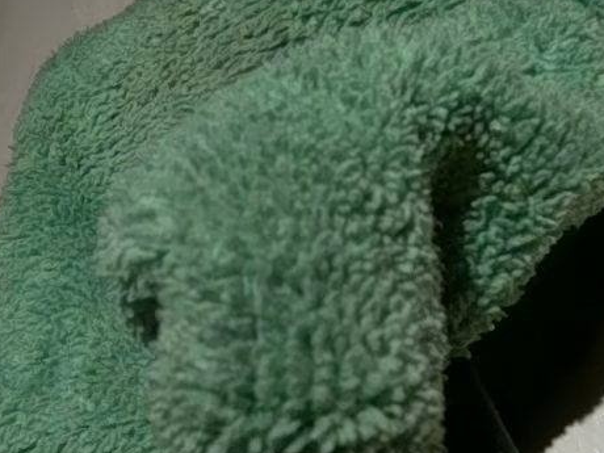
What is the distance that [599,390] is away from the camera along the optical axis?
0.123 metres

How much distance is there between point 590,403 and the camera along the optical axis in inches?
4.83

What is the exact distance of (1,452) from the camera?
0.114m

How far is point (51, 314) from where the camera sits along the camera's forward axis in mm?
118

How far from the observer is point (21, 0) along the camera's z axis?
9.90 inches
